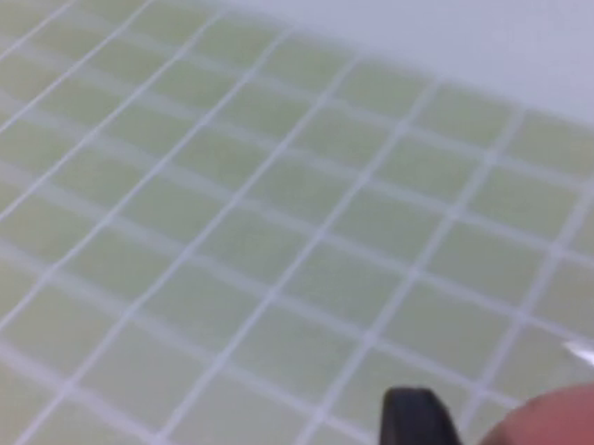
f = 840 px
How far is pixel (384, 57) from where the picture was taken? 0.471 meters
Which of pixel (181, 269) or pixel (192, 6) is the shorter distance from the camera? Pixel (181, 269)
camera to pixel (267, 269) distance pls 0.382 meters
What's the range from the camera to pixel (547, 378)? 0.340 meters
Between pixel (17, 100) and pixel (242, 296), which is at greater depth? Pixel (17, 100)
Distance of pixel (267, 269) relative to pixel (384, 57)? 0.156 meters
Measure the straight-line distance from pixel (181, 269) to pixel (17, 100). 0.147 meters
